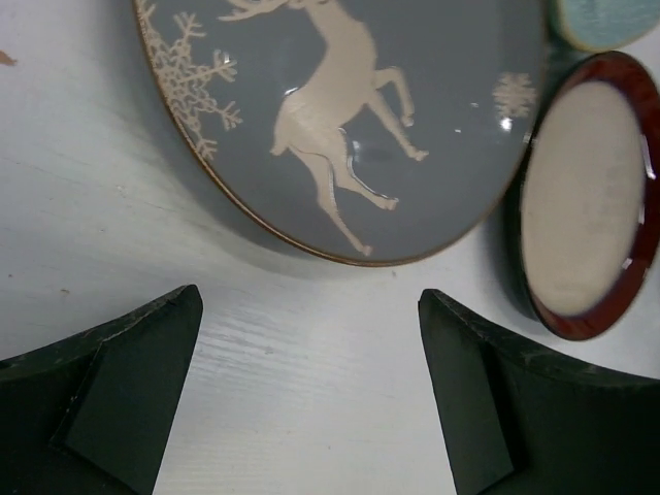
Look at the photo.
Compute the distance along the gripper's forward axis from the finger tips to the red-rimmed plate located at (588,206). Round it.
15 centimetres
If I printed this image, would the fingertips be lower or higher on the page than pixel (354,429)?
Higher
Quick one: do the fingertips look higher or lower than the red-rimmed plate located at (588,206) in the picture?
Lower
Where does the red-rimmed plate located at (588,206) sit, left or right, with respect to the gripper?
Right
